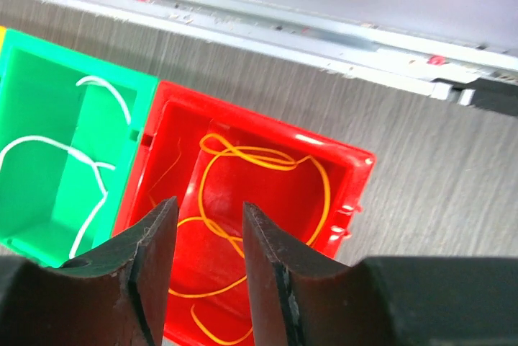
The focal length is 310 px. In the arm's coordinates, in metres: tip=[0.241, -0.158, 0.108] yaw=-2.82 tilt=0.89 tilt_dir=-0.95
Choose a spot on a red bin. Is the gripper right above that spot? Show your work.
Red bin: pixel (281, 184)
Spot straight below the gripper: (253, 191)
Error right in the picture ~ 0.021 m
Error up in the picture ~ 0.006 m
Picture right, in the arm's axes = (cos(yaw), sin(yaw)) = (cos(-2.82), sin(-2.82)) = (-0.949, -0.316)
Picture up, in the arm's axes = (-sin(yaw), cos(yaw)) = (0.316, -0.949)
Move = error right * picture right + error up * picture up = 0.021 * (-0.949, -0.316) + 0.006 * (0.316, -0.949) = (-0.018, -0.012) m
Target = tip + move = (0.241, -0.158) + (-0.018, -0.012) = (0.223, -0.170) m
Length of the move = sqrt((-0.018)**2 + (-0.012)**2) = 0.022 m
Lined up (within 0.02 m)? 0.022 >= 0.02, so no
